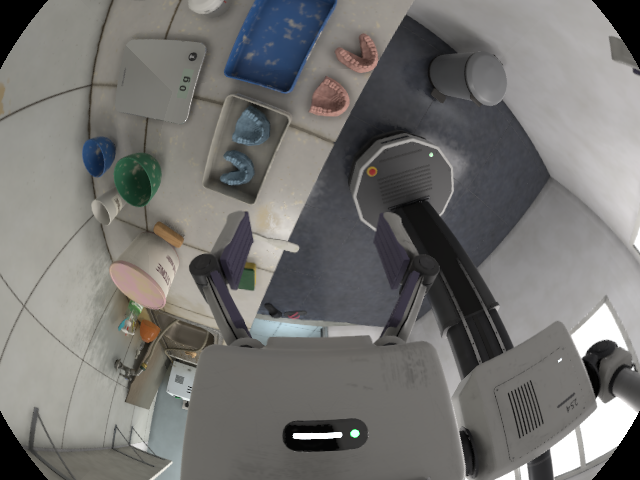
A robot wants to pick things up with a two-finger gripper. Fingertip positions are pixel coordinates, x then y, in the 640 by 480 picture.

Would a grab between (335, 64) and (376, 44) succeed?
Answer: Yes

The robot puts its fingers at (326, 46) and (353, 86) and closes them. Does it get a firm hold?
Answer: No

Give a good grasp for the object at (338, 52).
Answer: [[346, 72], [372, 35]]

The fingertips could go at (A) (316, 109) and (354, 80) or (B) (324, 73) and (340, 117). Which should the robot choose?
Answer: B

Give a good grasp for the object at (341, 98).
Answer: [[307, 96], [352, 105]]

